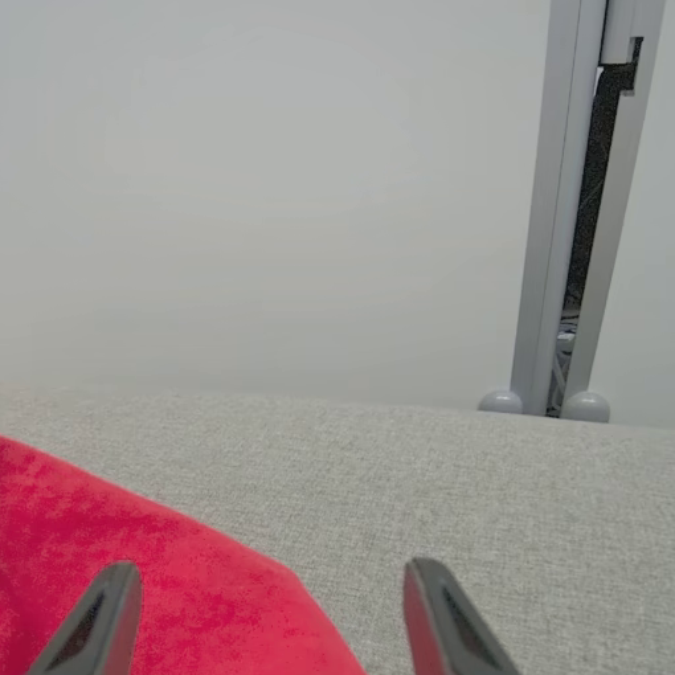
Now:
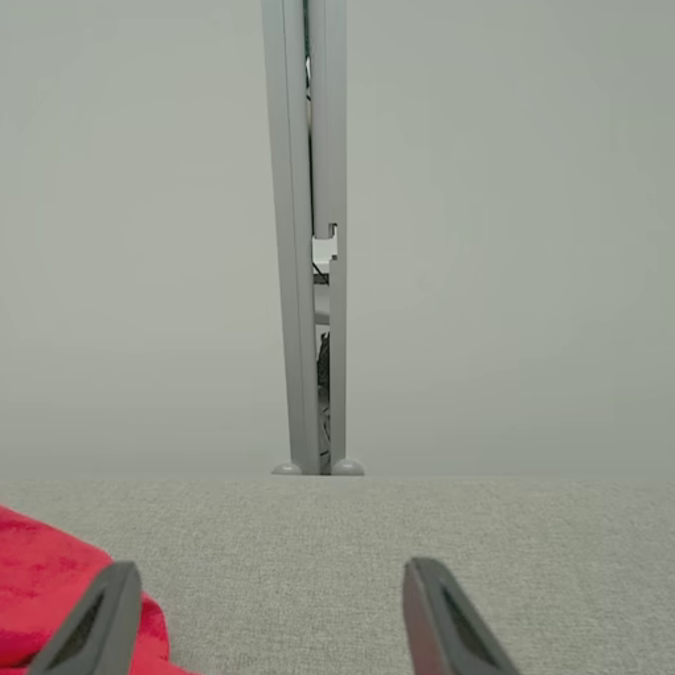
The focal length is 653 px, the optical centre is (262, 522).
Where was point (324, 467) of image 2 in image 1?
[555, 400]
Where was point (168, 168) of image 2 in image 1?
out of view
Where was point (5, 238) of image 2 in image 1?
[170, 72]
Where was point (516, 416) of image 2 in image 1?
out of view
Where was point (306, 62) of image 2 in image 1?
out of view
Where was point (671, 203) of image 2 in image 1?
out of view
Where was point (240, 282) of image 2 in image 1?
[479, 130]
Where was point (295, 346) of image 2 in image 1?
[545, 226]
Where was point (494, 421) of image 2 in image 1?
out of view
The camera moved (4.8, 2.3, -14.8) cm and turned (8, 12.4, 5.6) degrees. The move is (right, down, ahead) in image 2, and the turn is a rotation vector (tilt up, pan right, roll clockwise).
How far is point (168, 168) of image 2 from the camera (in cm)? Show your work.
Same point in image 1: out of view, so can't triangulate
Depth by eye ≈ 63.9 cm
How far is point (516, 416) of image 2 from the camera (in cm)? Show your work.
Same point in image 1: out of view, so can't triangulate
Depth by eye ≈ 72.7 cm
